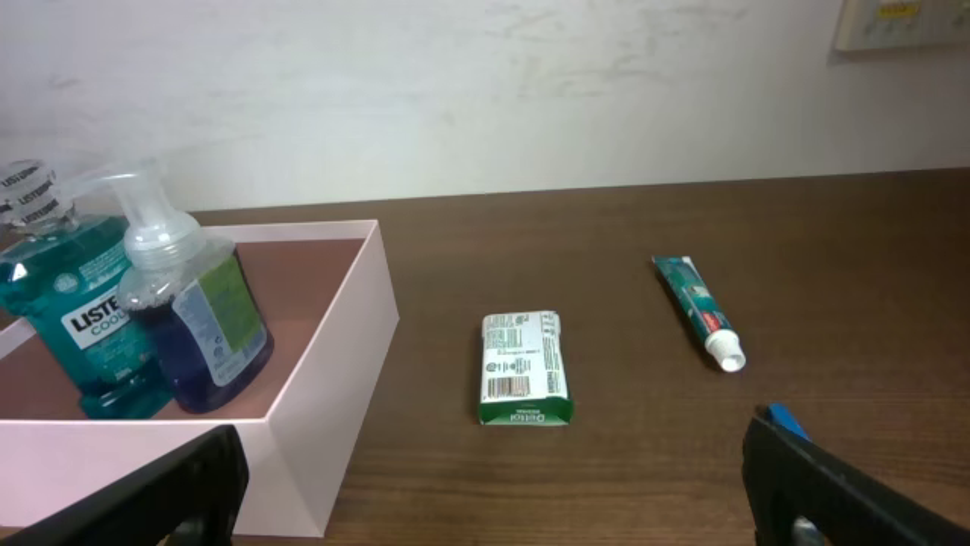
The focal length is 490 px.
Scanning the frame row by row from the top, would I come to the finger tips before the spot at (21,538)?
Yes

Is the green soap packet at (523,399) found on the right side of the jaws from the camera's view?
Yes

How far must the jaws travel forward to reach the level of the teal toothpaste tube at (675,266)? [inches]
12 inches

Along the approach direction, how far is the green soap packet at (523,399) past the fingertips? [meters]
0.16 meters

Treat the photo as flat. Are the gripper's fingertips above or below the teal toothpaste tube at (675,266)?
Below

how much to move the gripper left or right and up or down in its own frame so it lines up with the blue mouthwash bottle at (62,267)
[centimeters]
25 centimeters to the left, 5 centimeters down

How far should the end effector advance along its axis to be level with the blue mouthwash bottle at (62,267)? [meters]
0.19 meters

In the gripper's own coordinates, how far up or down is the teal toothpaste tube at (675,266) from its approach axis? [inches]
4 inches down

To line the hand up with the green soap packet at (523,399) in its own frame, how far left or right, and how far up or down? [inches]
1 inch to the right, 5 inches down

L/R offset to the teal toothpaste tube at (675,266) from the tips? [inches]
6 inches to the right

